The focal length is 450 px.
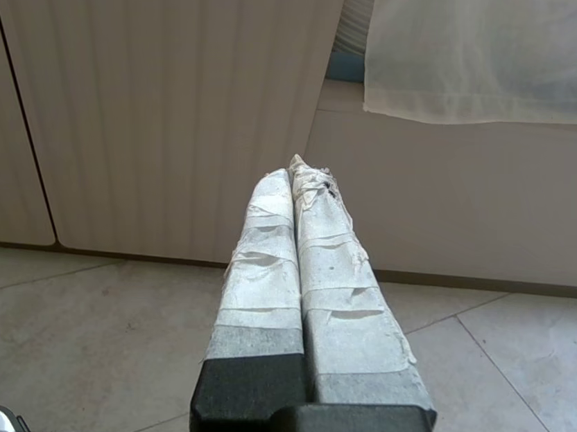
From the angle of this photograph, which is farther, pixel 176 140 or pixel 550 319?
pixel 550 319

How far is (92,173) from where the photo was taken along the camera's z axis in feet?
2.282

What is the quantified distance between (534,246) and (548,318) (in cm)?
19.1

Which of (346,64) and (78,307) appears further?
(78,307)

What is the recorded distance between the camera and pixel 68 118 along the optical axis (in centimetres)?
62.0

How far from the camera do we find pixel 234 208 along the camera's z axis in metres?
0.766

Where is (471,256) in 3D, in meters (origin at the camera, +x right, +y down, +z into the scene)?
(0.359, 0.079, 0.911)

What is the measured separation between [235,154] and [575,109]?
1.744ft

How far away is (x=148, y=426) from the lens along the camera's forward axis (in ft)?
2.230

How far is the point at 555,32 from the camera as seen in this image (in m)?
0.646

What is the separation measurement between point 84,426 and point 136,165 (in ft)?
1.342

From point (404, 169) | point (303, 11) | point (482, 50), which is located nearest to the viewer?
point (303, 11)

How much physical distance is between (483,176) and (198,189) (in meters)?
0.469

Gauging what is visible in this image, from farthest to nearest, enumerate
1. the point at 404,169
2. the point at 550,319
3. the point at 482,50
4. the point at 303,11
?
the point at 550,319, the point at 404,169, the point at 482,50, the point at 303,11

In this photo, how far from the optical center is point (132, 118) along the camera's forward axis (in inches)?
24.64

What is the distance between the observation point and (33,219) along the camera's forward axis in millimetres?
764

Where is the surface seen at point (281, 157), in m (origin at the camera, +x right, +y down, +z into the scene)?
(-0.013, -0.091, 0.692)

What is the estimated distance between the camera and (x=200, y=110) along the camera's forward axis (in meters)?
0.623

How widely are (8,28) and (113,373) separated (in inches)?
21.22

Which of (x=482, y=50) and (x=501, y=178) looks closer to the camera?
(x=482, y=50)

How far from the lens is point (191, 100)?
2.003 ft

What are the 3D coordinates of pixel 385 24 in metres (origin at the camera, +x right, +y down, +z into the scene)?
(0.133, -0.267, 0.622)

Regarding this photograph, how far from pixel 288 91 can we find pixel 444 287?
595 mm
